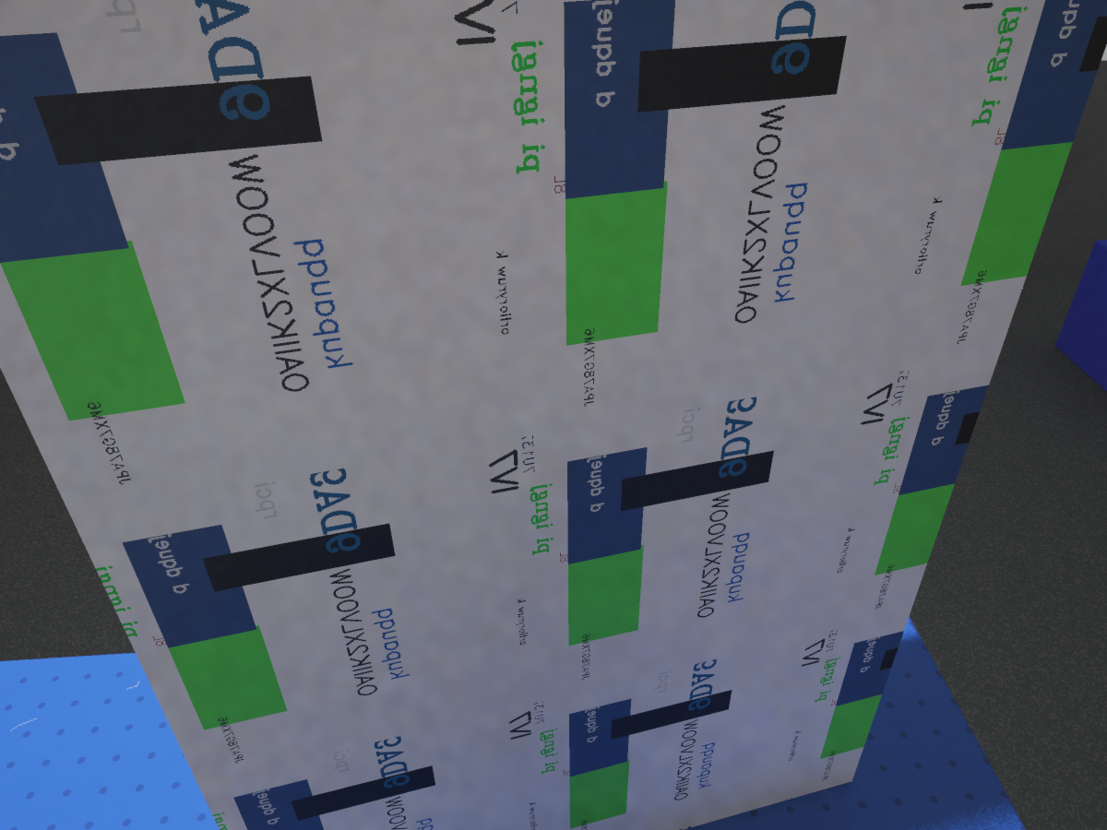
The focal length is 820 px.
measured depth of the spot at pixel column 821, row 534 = 21 cm.
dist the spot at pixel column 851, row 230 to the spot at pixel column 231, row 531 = 14 cm.
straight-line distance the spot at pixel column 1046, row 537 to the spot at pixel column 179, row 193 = 160 cm.
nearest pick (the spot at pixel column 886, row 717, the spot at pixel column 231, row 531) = The spot at pixel column 231, row 531.
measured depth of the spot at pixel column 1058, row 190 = 280 cm.
